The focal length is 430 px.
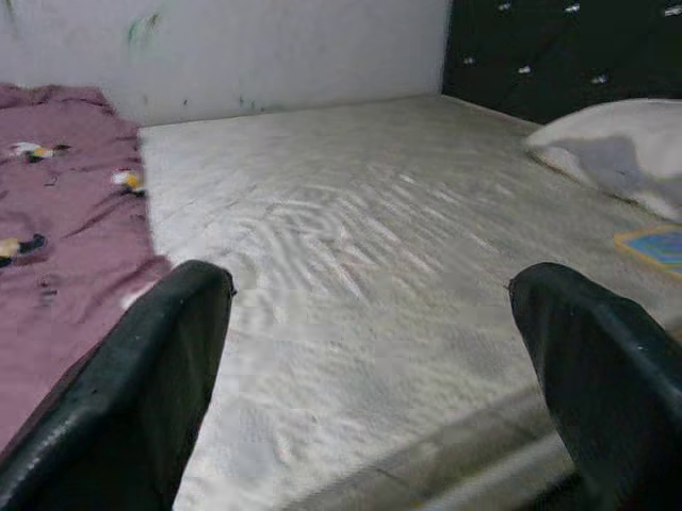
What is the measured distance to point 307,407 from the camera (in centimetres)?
49.5

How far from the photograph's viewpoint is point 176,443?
72 millimetres

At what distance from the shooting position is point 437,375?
1.754ft

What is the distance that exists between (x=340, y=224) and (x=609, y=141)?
676mm

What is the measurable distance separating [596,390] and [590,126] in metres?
1.188

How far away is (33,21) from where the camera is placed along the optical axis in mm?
1200

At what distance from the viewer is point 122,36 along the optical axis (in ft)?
4.266

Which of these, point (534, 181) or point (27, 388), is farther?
point (534, 181)

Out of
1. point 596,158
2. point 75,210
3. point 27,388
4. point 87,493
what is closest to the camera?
point 87,493

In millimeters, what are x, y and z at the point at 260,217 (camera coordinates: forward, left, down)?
(885, 162, -66)

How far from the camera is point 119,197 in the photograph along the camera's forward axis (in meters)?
0.901

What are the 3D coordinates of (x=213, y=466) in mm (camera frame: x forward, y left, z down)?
(432, 126, 217)

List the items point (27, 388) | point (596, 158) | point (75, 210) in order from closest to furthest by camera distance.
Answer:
point (27, 388) < point (75, 210) < point (596, 158)

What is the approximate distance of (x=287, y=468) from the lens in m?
0.431

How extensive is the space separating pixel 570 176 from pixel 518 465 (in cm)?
82.8

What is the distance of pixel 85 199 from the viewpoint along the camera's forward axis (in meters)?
0.877

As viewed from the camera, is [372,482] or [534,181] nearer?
[372,482]

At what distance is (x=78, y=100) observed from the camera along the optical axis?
49.24 inches

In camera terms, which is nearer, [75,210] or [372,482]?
[372,482]

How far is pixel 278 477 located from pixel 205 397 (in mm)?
389

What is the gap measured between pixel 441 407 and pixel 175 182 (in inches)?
31.95

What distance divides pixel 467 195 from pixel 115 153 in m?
0.870

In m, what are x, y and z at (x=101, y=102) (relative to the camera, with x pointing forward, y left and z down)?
(1.291, 0.711, -0.439)
